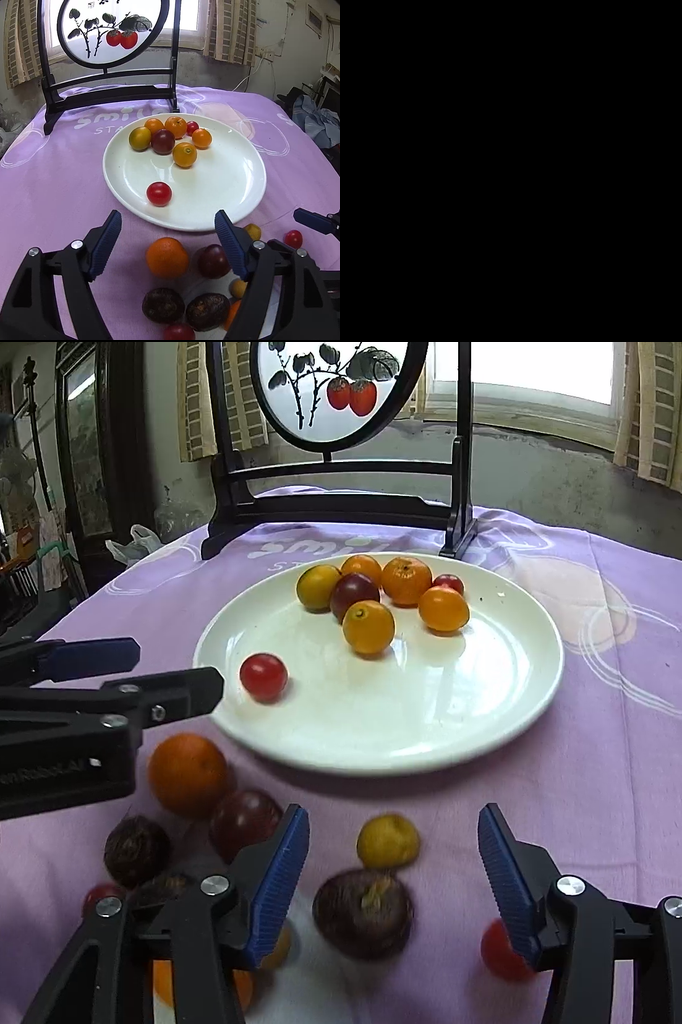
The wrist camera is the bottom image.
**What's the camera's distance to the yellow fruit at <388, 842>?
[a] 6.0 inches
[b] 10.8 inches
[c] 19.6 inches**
a

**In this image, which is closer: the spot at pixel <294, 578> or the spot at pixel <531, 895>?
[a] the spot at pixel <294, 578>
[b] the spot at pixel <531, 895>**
b

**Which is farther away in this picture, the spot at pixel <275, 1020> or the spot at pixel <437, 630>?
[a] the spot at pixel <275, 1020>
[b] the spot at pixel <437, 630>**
b

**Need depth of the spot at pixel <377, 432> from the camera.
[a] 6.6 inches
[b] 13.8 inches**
b

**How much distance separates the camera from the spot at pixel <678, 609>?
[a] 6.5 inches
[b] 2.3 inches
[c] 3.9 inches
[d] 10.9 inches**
d

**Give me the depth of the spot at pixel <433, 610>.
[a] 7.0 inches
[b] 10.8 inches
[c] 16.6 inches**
b

